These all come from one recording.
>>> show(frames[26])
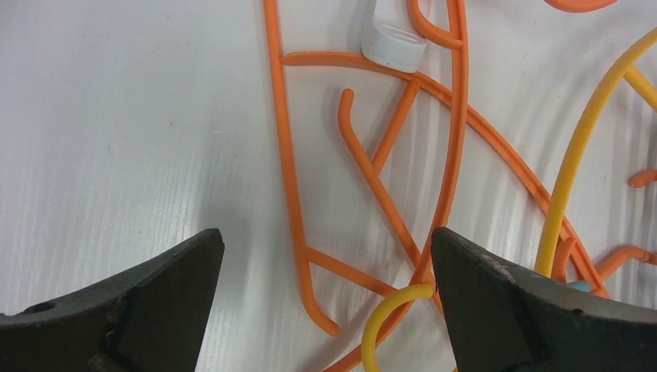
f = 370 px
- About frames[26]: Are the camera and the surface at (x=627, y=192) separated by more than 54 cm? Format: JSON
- {"value": false}
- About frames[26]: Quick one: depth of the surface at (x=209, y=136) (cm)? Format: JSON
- {"value_cm": 18.7}
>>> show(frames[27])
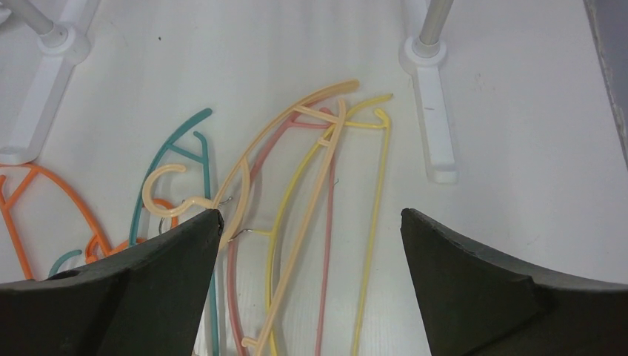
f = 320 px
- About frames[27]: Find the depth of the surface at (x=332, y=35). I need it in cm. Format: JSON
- {"value_cm": 46.4}
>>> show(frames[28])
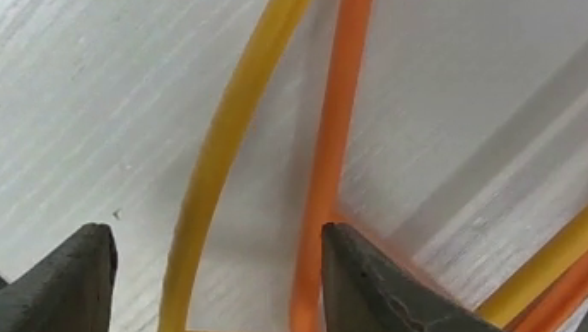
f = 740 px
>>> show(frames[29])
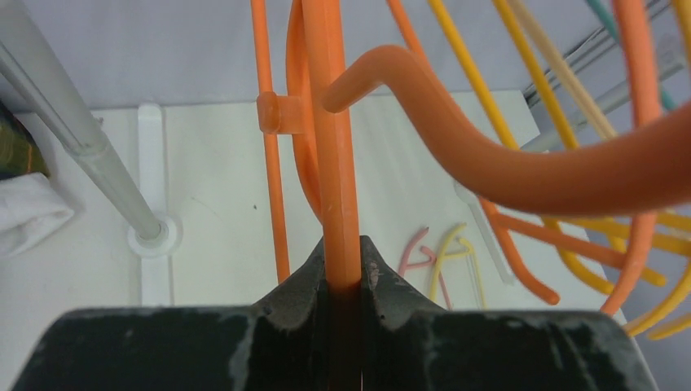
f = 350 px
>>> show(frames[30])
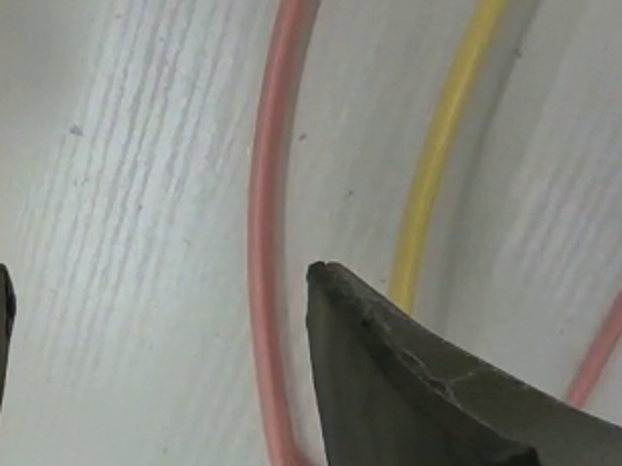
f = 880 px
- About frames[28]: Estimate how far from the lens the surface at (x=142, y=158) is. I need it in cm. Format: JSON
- {"value_cm": 17.4}
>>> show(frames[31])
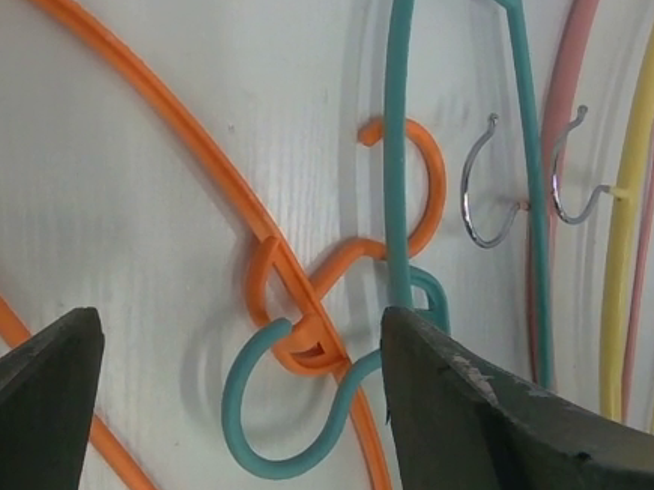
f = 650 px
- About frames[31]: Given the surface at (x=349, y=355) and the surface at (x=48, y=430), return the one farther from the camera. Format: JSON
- {"value": "surface at (x=349, y=355)"}
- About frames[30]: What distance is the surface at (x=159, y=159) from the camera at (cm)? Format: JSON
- {"value_cm": 25.8}
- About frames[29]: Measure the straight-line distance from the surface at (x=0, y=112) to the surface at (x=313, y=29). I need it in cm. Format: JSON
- {"value_cm": 47.7}
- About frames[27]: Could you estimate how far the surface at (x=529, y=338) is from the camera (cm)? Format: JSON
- {"value_cm": 6.3}
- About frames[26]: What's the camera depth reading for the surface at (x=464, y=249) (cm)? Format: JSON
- {"value_cm": 11.4}
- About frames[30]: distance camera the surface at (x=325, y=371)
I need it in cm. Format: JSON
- {"value_cm": 13.8}
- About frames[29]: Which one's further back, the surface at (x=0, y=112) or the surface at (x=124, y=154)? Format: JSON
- {"value": "surface at (x=124, y=154)"}
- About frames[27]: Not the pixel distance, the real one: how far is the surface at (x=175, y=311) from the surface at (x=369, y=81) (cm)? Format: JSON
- {"value_cm": 40.2}
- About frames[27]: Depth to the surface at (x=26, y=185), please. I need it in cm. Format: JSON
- {"value_cm": 40.5}
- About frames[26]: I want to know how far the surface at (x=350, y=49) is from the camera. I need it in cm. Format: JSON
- {"value_cm": 19.9}
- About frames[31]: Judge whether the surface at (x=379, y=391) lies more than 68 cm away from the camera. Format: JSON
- {"value": false}
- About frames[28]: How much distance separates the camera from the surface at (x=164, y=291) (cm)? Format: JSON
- {"value_cm": 17.3}
